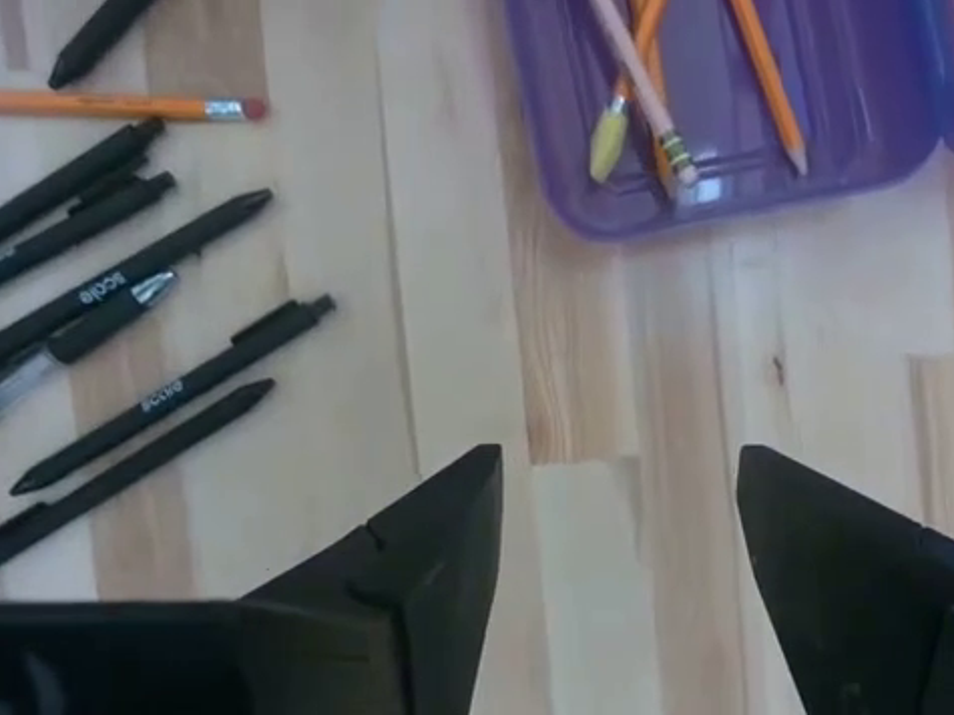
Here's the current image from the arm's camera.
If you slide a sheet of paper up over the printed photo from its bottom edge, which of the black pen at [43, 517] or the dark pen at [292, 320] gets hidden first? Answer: The black pen.
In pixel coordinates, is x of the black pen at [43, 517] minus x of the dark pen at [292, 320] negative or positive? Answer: Negative.
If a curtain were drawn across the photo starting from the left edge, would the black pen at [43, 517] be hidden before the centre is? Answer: Yes.
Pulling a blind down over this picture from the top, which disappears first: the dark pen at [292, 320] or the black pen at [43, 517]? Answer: The dark pen.
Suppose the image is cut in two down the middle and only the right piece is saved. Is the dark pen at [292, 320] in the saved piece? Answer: No.
